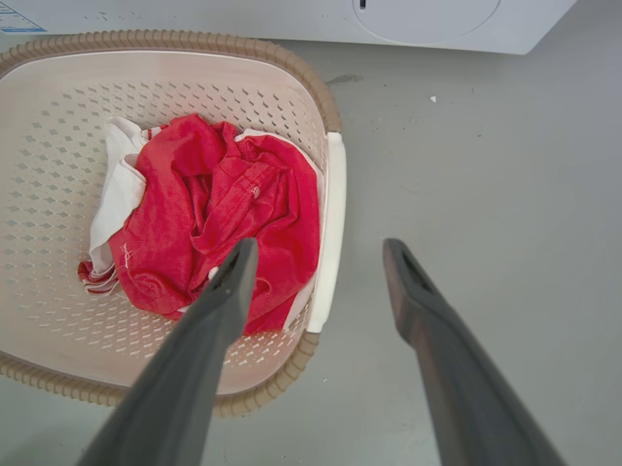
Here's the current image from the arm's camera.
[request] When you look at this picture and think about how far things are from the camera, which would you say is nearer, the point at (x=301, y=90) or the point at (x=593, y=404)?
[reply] The closer one is the point at (x=301, y=90).
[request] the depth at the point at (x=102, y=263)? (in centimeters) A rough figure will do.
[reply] I'd say 34 cm.
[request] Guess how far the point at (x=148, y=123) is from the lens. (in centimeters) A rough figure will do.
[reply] Depth: 35 cm.
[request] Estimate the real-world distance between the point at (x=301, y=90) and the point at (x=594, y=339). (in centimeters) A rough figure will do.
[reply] About 36 cm.
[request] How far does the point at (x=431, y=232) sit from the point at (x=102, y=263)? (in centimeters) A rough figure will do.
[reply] Close to 35 cm.
